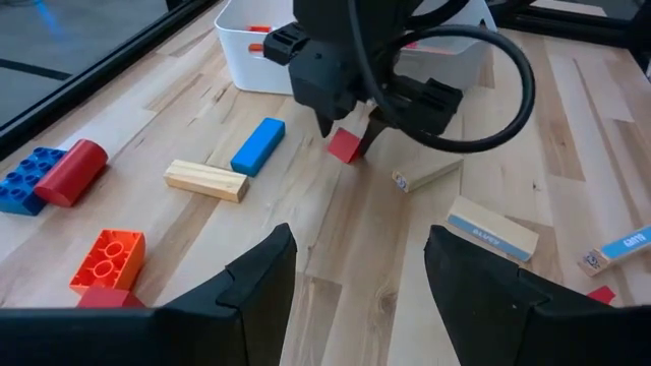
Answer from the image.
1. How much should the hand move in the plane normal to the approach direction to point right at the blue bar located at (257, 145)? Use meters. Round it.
Left by 0.08 m, down by 0.02 m
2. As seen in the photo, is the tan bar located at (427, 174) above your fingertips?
Yes
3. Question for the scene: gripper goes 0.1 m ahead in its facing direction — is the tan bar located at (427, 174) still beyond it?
Yes
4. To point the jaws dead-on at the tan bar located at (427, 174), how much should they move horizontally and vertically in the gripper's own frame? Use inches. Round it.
Right by 3 in, down by 2 in
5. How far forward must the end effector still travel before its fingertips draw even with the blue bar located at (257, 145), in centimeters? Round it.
24 cm
